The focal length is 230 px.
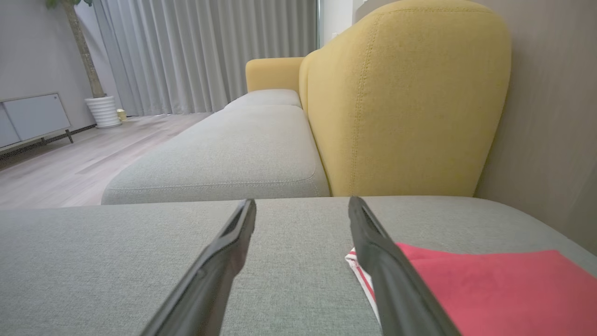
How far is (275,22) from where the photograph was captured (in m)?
3.108

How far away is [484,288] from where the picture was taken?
169mm

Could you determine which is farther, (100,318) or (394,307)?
(100,318)

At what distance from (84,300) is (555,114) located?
0.670m

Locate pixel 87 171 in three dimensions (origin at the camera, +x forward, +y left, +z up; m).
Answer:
(1.557, 1.472, 0.107)

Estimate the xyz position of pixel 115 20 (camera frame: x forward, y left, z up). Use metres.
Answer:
(2.977, 2.480, 2.249)

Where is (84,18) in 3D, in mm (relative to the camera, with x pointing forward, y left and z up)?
(2720, 2707, 2121)

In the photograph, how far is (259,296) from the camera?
20.2 centimetres

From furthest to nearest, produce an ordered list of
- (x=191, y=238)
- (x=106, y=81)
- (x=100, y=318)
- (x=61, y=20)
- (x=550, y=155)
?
(x=106, y=81), (x=61, y=20), (x=550, y=155), (x=191, y=238), (x=100, y=318)

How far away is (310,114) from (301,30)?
107.37 inches

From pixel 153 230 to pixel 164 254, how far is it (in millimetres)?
64

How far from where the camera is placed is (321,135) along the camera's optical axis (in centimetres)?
77.6

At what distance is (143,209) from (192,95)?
11.956 feet

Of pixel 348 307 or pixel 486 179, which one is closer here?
pixel 348 307

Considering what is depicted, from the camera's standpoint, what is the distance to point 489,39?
0.366 metres

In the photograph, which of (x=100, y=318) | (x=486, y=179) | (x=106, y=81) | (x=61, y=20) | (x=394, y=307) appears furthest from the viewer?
(x=106, y=81)

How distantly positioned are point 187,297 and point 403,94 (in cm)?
43.9

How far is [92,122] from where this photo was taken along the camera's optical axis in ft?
9.386

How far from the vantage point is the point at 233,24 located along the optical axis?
3.088 metres

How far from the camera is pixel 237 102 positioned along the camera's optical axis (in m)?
1.751

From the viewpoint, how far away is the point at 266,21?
3098mm

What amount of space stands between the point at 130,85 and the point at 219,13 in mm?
1690

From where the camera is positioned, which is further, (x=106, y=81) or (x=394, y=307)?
(x=106, y=81)
